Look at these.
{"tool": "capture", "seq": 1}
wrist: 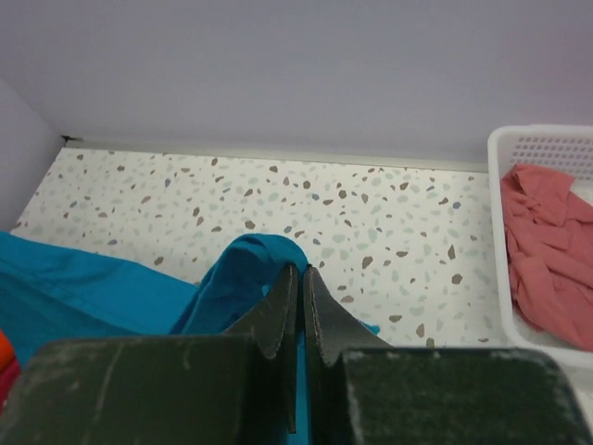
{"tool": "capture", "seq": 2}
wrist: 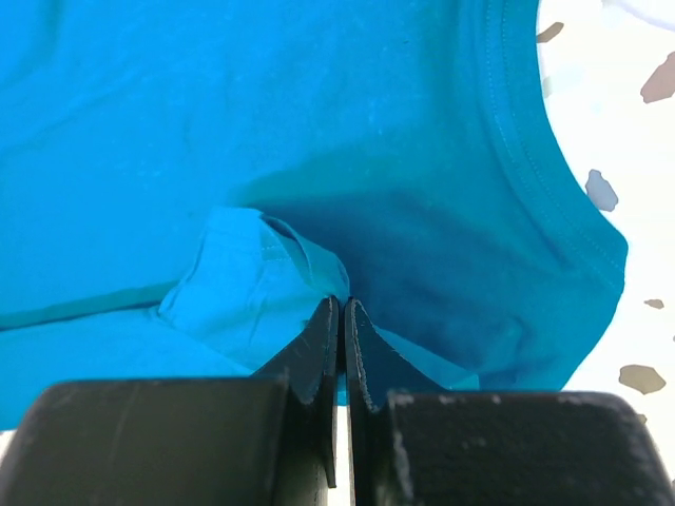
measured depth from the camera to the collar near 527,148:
8.0 in.
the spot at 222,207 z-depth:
10.1 in.
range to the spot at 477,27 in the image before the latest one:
18.0 in.
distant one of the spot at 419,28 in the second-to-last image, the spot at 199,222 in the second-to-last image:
The spot at 199,222 in the second-to-last image.
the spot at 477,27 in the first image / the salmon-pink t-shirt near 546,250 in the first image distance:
12.6 in.
